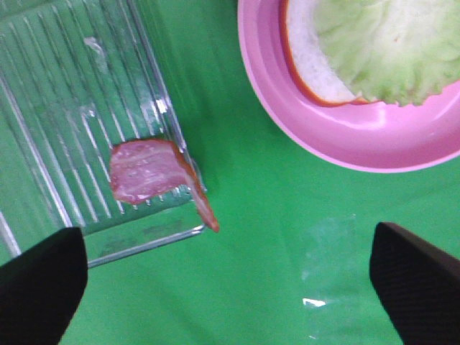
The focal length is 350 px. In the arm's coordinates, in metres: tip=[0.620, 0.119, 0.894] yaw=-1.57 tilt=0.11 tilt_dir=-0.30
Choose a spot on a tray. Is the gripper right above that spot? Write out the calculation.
Tray: pixel (82, 85)
Going straight down, the gripper lands at: (218, 144)
Error right in the picture ≈ -0.101 m
Error up in the picture ≈ 0.041 m
Picture right, in the arm's axes = (cos(yaw), sin(yaw)) = (cos(-1.57), sin(-1.57)) = (0.001, -1.000)
Picture up, in the arm's axes = (-sin(yaw), cos(yaw)) = (1.000, 0.001)
Move = error right * picture right + error up * picture up = -0.101 * (0.001, -1.000) + 0.041 * (1.000, 0.001) = (0.041, 0.101) m
Goal = tip + move = (0.620, 0.119) + (0.041, 0.101) = (0.661, 0.220) m
Length of the move = sqrt(0.041^2 + 0.101^2) = 0.109 m
Lined up (within 0.02 m)? 0.109 >= 0.02, so no
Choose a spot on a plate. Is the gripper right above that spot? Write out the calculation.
Plate: pixel (379, 136)
Going straight down, the gripper lands at: (218, 144)
Error right in the picture ≈ 0.120 m
Error up in the picture ≈ 0.010 m
Picture right, in the arm's axes = (cos(yaw), sin(yaw)) = (cos(-1.57), sin(-1.57)) = (0.001, -1.000)
Picture up, in the arm's axes = (-sin(yaw), cos(yaw)) = (1.000, 0.001)
Move = error right * picture right + error up * picture up = 0.120 * (0.001, -1.000) + 0.010 * (1.000, 0.001) = (0.010, -0.120) m
Goal = tip + move = (0.620, 0.119) + (0.010, -0.120) = (0.630, -0.001) m
Length of the move = sqrt(0.010^2 + (-0.120)^2) = 0.120 m
Lined up (within 0.02 m)? 0.120 >= 0.02, so no
